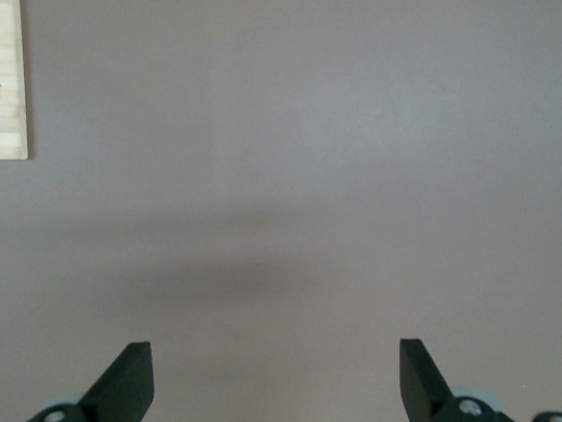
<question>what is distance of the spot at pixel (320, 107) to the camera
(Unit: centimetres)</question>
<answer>56.2 cm</answer>
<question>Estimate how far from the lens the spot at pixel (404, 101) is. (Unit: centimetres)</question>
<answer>55.5 cm</answer>
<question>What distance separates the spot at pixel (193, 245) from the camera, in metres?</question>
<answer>0.594 m</answer>
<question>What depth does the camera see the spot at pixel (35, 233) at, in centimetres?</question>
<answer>60.3 cm</answer>
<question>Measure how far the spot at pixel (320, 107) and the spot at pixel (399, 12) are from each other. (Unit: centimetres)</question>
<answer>16.6 cm</answer>
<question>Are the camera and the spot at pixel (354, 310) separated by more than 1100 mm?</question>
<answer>no</answer>
